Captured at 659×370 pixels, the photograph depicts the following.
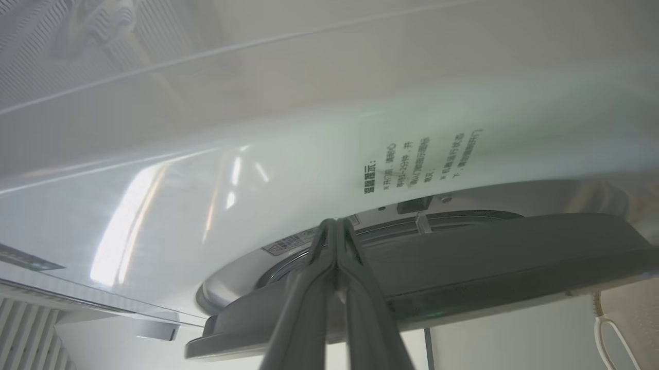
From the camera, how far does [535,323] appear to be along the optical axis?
0.69m

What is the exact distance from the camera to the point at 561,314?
58.7 centimetres

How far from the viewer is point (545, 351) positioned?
2.134 ft
